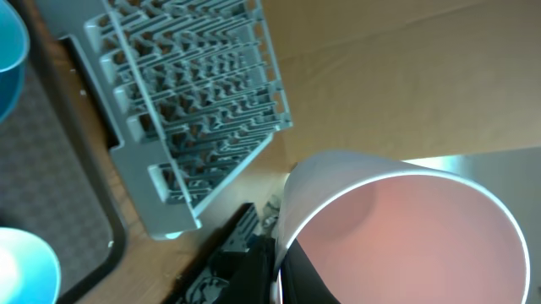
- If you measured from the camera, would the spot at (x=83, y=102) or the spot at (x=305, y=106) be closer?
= spot at (x=83, y=102)
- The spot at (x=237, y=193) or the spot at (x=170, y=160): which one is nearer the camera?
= spot at (x=170, y=160)
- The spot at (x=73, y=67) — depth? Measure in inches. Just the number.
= 14.0
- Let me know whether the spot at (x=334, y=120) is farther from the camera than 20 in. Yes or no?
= Yes
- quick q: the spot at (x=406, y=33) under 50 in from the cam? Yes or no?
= Yes
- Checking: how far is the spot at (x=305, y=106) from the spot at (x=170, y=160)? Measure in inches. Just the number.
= 25.3
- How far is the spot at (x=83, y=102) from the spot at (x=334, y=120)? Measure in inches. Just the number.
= 28.4
